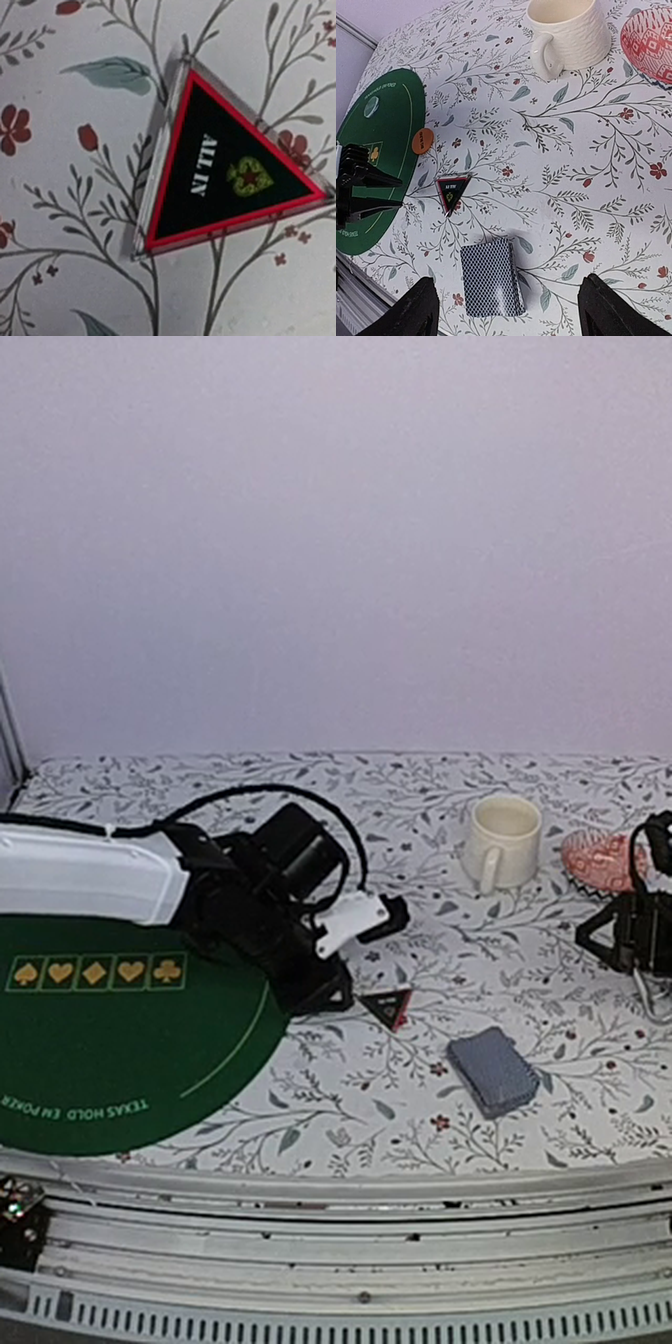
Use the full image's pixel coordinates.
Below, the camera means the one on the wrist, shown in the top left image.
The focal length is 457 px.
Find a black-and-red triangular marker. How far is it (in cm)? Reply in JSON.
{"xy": [225, 165], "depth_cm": 14.2}
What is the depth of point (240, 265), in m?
0.14
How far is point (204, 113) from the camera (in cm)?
14.4
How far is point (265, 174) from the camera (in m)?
0.14
